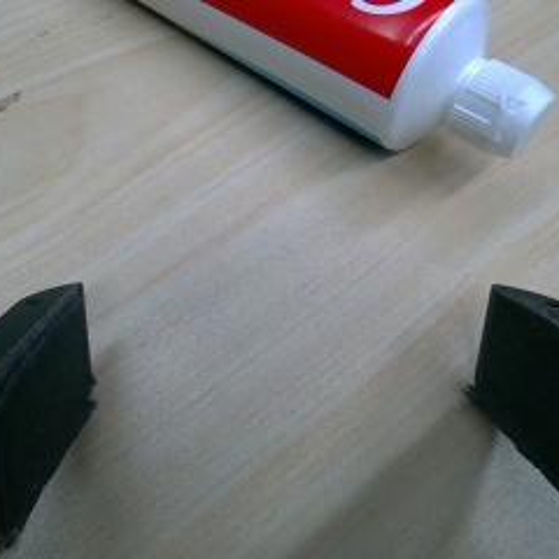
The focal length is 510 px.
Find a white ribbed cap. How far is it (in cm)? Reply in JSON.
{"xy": [499, 105], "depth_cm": 10.7}
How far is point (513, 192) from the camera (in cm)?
12.9
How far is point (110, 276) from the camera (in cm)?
11.7
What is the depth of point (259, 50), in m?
0.129
